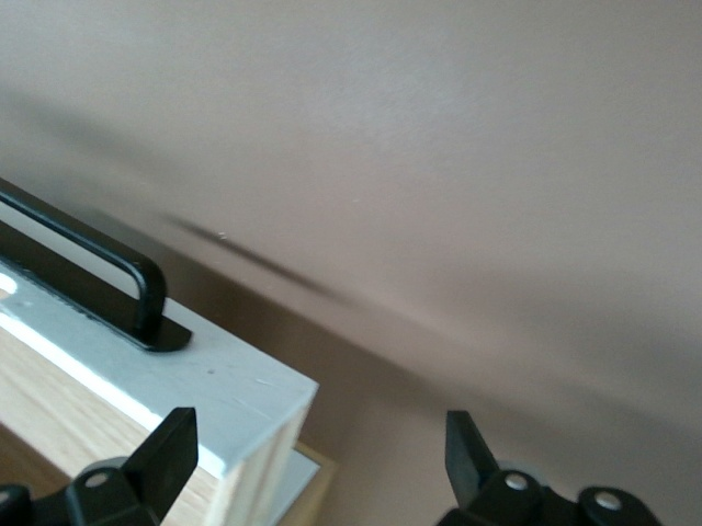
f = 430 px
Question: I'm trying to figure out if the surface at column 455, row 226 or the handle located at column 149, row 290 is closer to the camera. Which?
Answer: The handle located at column 149, row 290

